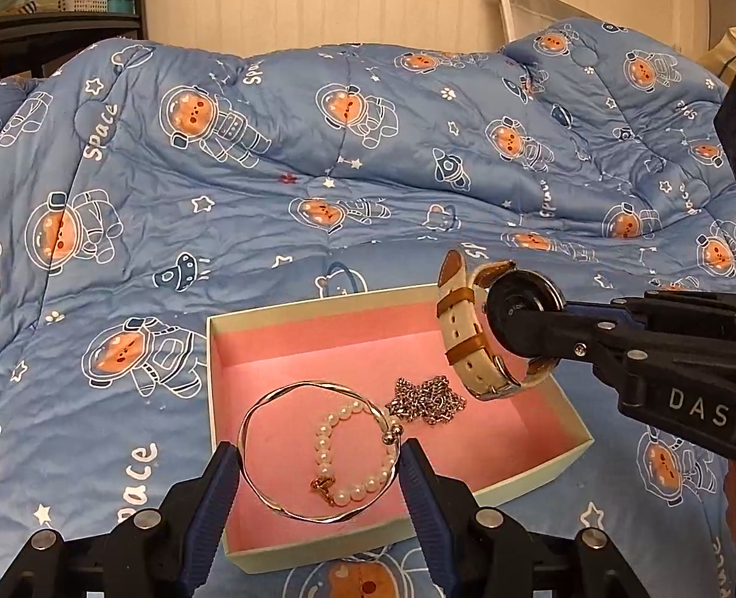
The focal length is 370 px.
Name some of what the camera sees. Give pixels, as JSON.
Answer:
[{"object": "silver bangle", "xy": [322, 451]}]

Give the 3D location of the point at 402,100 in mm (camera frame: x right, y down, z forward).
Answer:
(54, -272, 458)

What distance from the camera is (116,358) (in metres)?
0.238

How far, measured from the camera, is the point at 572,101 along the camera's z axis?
1.861 ft

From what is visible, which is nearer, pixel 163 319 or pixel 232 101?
pixel 163 319

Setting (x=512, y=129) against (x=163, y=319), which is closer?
(x=163, y=319)

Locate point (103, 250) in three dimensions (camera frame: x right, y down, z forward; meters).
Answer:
(-0.258, -0.058, 0.302)

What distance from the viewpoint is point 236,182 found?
0.406 meters

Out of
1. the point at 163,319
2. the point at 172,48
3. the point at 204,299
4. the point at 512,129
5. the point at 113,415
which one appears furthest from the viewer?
the point at 512,129

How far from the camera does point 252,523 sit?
0.545ft

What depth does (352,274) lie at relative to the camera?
0.315 meters

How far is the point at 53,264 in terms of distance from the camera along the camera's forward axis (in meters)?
0.268

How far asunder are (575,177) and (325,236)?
427mm

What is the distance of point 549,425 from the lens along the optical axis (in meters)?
0.211

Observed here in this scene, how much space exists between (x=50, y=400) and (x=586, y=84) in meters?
0.895

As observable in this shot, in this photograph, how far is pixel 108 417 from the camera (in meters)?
0.197

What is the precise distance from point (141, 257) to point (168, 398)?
0.597ft

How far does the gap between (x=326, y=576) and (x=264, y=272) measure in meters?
0.263
